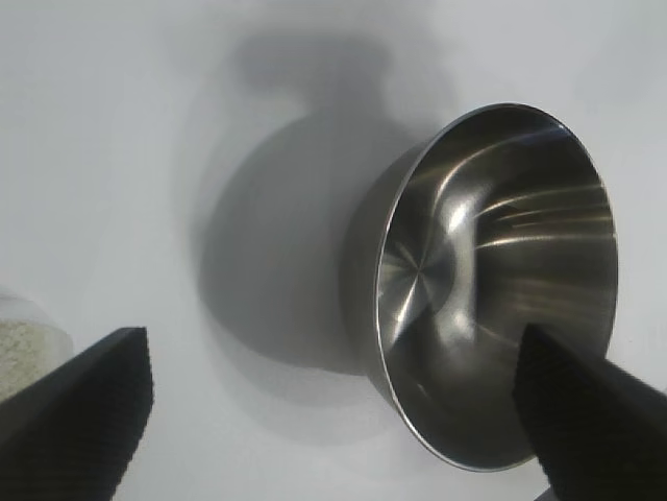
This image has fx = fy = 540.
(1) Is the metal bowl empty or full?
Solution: The metal bowl is empty.
(2) What's the distance to the rice @ (26, 350) from the camera position in cm? Answer in JSON.
Solution: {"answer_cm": 26.1}
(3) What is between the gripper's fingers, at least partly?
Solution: part of the metal bowl
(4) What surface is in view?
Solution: It is a plain, smooth white surface.
